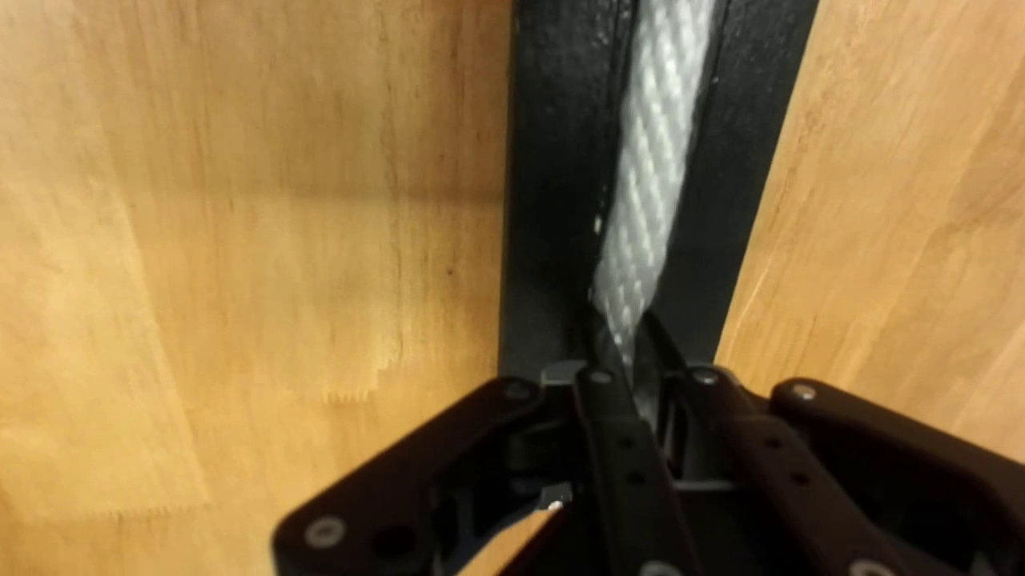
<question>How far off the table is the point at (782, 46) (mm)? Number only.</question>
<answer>50</answer>
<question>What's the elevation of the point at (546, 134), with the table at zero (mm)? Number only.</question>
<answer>45</answer>
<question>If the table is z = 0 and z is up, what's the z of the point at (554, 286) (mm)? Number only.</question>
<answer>48</answer>
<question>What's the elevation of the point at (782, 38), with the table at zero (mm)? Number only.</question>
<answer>50</answer>
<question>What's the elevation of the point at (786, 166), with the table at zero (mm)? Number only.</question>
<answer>0</answer>
